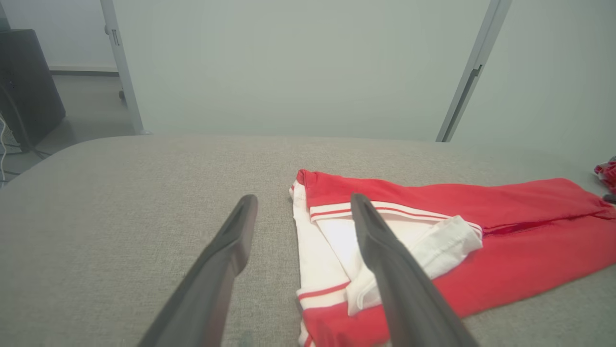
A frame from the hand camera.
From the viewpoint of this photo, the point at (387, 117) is 76 centimeters away.
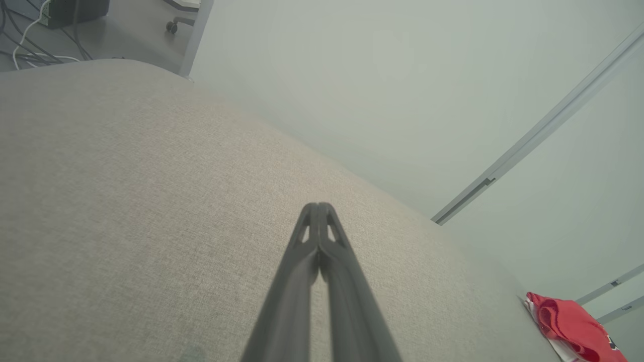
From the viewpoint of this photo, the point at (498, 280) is 52 centimeters away.
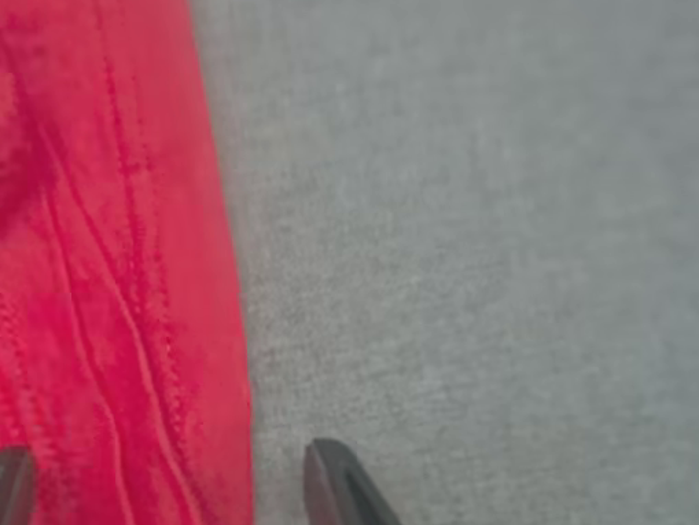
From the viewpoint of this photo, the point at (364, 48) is 15 centimeters away.
